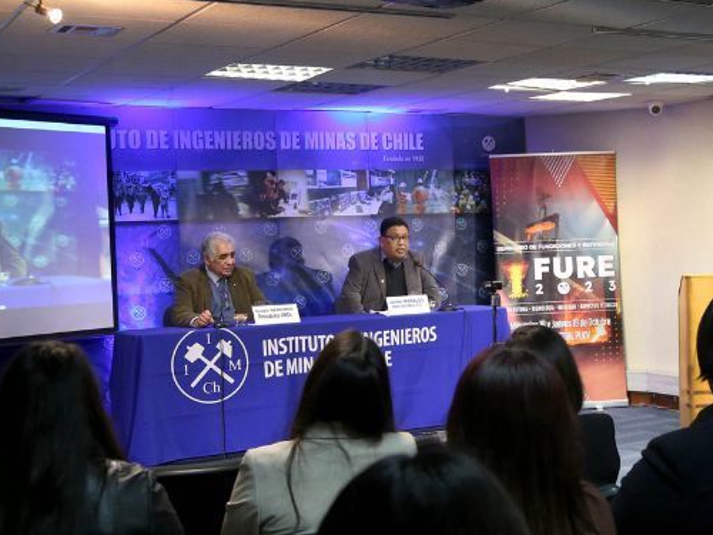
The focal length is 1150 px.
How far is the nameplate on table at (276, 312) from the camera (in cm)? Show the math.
Endpoints: (252, 315), (299, 313)
Physical size: about 32.6 cm
Apparent size = sqrt((299 - 252)^2 + (315 - 313)^2) = 47 px
Depth = focal length * physical size / apparent size = 1150 * 32.6 / 47 = 797.7 cm
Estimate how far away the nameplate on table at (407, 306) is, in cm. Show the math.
Endpoints: (386, 307), (432, 304)
Physical size: about 34.4 cm
Apparent size = sqrt((432 - 386)^2 + (307 - 304)^2) = 46 px
Depth = focal length * physical size / apparent size = 1150 * 34.4 / 46 = 860.0 cm
